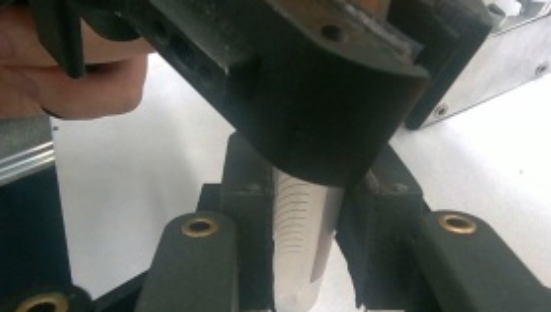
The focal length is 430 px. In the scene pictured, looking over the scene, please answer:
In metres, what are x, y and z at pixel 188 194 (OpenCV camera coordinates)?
(-0.045, 0.020, 0.219)

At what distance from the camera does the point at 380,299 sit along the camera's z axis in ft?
0.273

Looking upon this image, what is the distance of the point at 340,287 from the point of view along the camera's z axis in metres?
0.176

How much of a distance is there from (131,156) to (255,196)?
7.24 inches

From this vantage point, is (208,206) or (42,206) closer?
(208,206)

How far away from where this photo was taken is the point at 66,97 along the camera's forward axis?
13.9cm

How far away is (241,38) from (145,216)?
16.7 centimetres

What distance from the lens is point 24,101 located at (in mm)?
162

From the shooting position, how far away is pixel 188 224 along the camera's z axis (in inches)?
2.94

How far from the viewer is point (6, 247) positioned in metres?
0.263

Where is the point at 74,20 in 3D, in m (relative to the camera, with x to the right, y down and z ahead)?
(-0.045, -0.030, 0.095)

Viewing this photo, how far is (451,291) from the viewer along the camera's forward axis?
0.061m

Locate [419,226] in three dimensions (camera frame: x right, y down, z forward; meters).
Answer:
(0.025, 0.012, 0.075)

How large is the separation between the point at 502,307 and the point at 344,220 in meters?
0.039

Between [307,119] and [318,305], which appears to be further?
[318,305]

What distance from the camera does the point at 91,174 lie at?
0.237 metres

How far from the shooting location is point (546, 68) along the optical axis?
244mm

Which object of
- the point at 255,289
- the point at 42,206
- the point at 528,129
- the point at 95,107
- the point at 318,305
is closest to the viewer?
the point at 255,289

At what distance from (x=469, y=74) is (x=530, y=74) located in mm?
51

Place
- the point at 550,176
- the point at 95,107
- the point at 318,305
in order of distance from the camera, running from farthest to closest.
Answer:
1. the point at 550,176
2. the point at 318,305
3. the point at 95,107

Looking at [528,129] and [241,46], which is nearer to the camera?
[241,46]

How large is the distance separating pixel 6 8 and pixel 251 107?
0.300 feet
